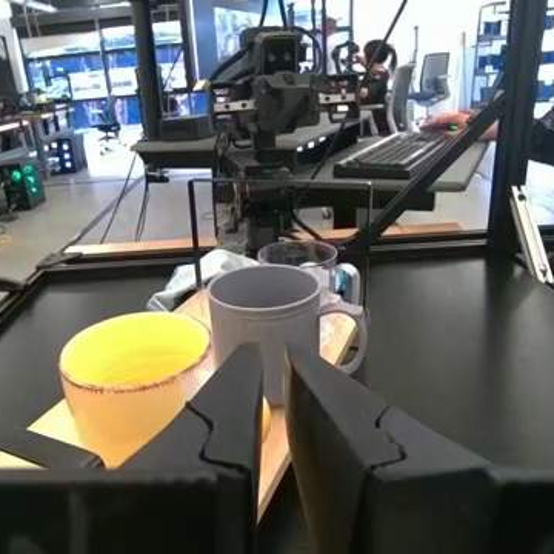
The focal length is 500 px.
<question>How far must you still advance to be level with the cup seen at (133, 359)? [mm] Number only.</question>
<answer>168</answer>
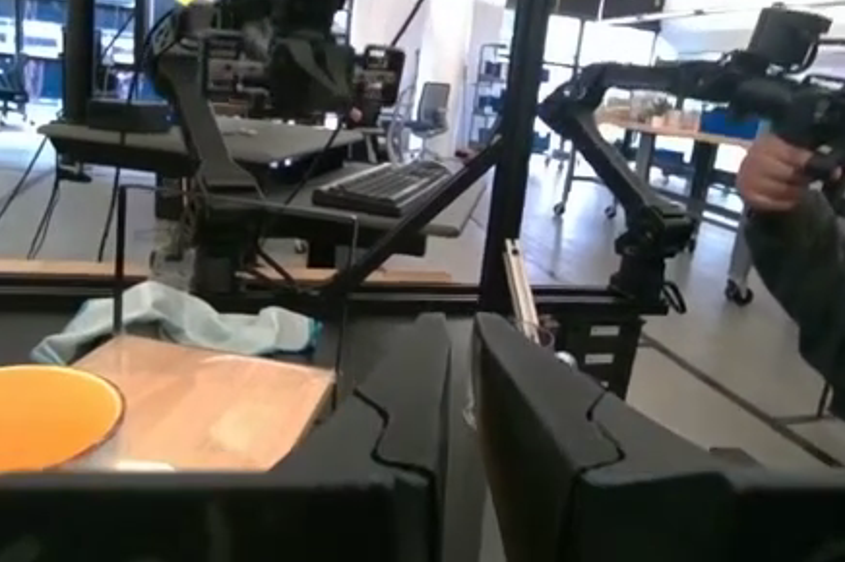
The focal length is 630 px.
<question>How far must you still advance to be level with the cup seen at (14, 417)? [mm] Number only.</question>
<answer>117</answer>
